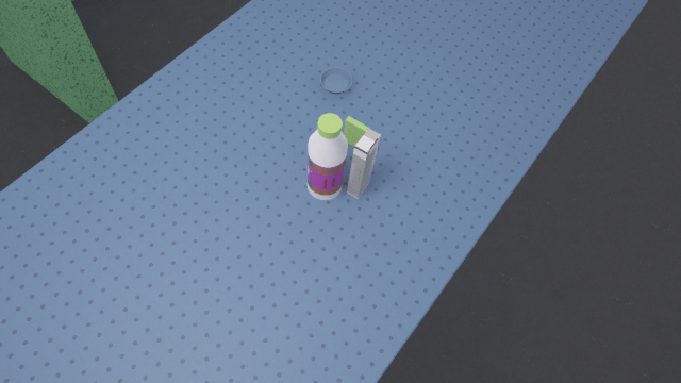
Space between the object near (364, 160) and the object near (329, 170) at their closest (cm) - 0.9 cm
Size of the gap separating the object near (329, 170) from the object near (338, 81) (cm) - 14.0 cm
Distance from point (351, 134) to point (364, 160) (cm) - 12.3 cm
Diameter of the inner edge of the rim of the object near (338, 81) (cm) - 5.0 cm
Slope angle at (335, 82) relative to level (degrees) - 0 degrees
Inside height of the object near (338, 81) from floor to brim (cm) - 0.9 cm
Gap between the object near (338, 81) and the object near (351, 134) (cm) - 7.8 cm
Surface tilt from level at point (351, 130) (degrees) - 89 degrees
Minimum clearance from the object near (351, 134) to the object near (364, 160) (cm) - 4.4 cm
